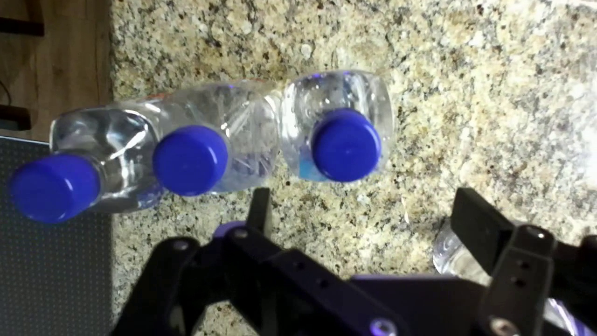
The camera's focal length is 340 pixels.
[request] Is the width of the round blue cap near (345,141) above 12 millimeters?
[reply] yep
[request] What's the depth of the round blue cap near (345,141) in this frame?
[reply] about 142 millimeters
